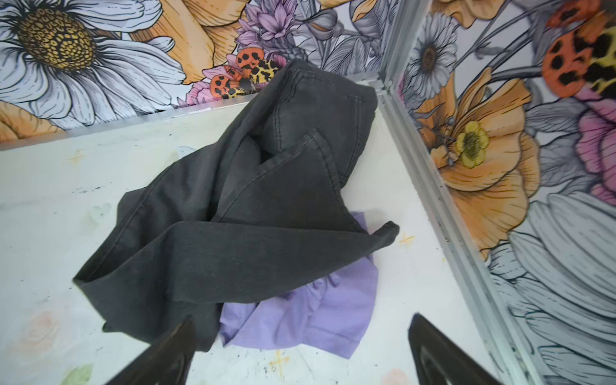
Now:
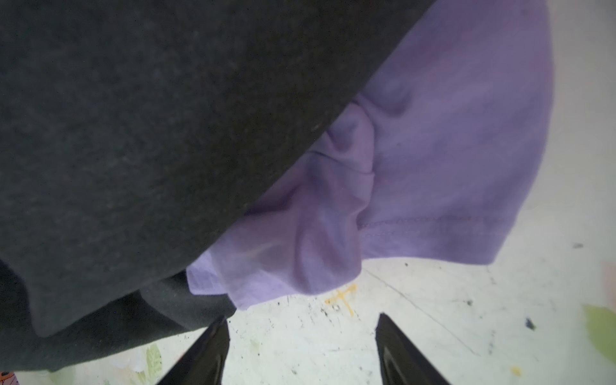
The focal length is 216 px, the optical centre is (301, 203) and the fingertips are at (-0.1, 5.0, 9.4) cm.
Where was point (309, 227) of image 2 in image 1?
[289, 312]
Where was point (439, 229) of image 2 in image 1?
[335, 338]
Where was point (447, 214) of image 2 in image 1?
[339, 332]
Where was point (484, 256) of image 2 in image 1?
[347, 354]
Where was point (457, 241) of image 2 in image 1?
[340, 345]
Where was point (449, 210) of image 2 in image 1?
[341, 331]
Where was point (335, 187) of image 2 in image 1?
[306, 300]
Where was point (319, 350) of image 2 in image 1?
out of view
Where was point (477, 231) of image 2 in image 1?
[347, 343]
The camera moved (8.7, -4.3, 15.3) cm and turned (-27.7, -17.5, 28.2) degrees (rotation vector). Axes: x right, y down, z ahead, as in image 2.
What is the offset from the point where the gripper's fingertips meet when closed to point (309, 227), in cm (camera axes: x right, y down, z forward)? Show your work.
In image 1: (289, 312)
Lens distortion: small, but non-square pixels can throw off triangulation
Depth ≈ 10.7 cm
Right of the camera = (x − centre x) × depth ÷ focal length = (309 − 301) × 10.7 ÷ 216 = 0.4 cm
Down from the camera = (y − centre y) × depth ÷ focal length = (227 − 203) × 10.7 ÷ 216 = 1.2 cm
From the fingertips = (right, down, depth) − fingertips = (0.4, 1.2, 10.7) − (-0.1, 5.0, 9.4) = (0.5, -3.8, 1.3) cm
Between the fingers? no
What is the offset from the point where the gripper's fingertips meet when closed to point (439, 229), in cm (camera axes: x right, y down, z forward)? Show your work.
In image 1: (335, 338)
Lens distortion: small, but non-square pixels can throw off triangulation
Depth ≈ 11.1 cm
Right of the camera = (x − centre x) × depth ÷ focal length = (439 − 301) × 11.1 ÷ 216 = 7.1 cm
Down from the camera = (y − centre y) × depth ÷ focal length = (229 − 203) × 11.1 ÷ 216 = 1.3 cm
From the fingertips = (right, down, depth) − fingertips = (7.1, 1.3, 11.1) − (-0.1, 5.0, 9.4) = (7.2, -3.7, 1.7) cm
Between the fingers? no
